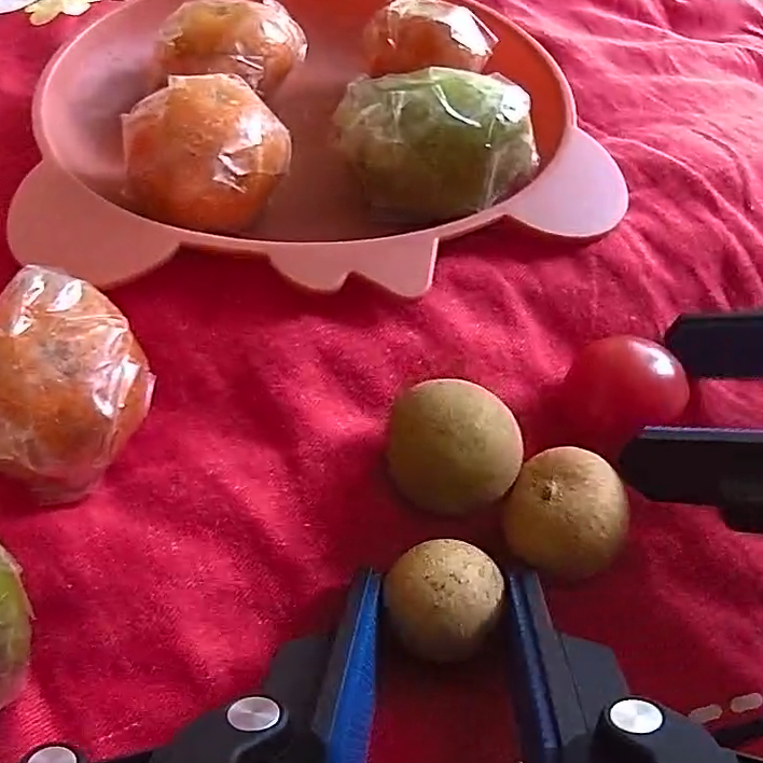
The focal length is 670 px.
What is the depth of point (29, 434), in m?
0.100
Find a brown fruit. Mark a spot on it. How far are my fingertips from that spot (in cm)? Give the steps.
Where the fingertips would meet: pixel (438, 606), depth ≈ 13.1 cm
Brown fruit: pixel (444, 602), depth ≈ 10.9 cm
Forward = object depth − fingertip depth = 10.9 − 13.1 = -2.2 cm
Right of the fingertips ≈ 0.1 cm
Down from the fingertips ≈ -0.6 cm
Distance = √(forward² + right² + down²) = √((-2.2)² + 0.1² + (-0.6)²) = 2.3 cm
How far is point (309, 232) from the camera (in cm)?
15.2
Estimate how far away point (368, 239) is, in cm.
14.2
